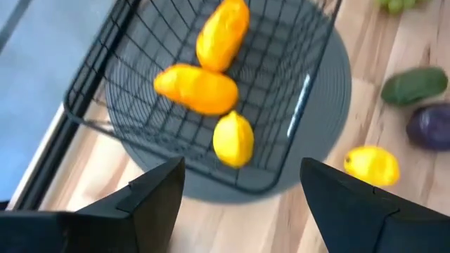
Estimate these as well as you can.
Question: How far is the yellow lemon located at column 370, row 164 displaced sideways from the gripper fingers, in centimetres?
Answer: Right: 16.6 cm.

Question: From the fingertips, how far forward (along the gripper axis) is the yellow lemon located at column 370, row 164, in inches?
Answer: 5.9 in.

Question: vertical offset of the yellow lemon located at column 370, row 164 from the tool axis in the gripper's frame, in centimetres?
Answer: Down: 8.0 cm.

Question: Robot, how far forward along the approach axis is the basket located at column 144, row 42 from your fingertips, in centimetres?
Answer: 29.1 cm.

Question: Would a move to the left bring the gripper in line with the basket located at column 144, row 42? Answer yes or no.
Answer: Yes.

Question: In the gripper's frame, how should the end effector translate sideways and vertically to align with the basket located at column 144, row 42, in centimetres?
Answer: Left: 14.3 cm, up: 6.1 cm.

